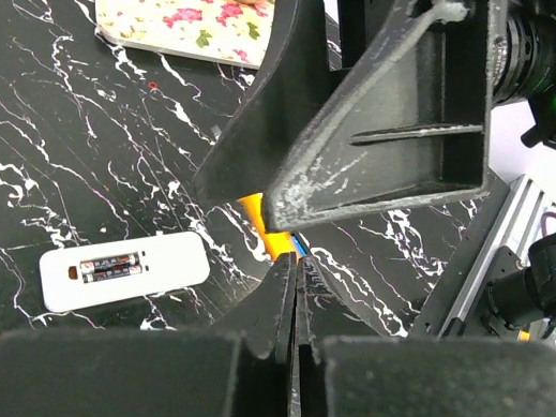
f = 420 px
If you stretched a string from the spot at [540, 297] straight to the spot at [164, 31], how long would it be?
55.1 centimetres
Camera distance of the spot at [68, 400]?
3.2 centimetres
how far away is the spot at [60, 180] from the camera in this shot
38.8 centimetres
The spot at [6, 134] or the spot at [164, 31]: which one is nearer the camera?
The spot at [6, 134]
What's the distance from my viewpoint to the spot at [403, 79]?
13.7 centimetres
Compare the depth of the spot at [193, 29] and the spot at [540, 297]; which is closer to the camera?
The spot at [540, 297]
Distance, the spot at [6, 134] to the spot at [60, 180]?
6.4 centimetres
